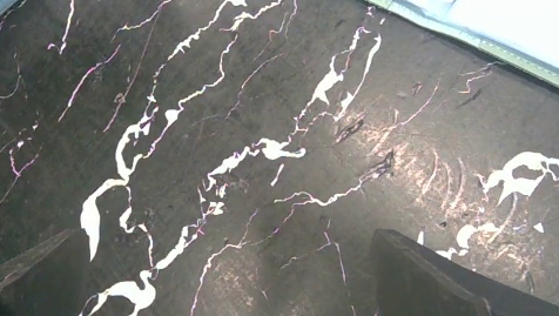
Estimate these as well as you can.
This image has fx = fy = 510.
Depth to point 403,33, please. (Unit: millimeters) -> 241
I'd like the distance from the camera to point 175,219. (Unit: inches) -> 9.9
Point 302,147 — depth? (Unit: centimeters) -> 24.3
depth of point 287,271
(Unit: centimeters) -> 23.6
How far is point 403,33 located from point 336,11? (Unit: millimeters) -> 33
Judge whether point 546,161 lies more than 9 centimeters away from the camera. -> yes
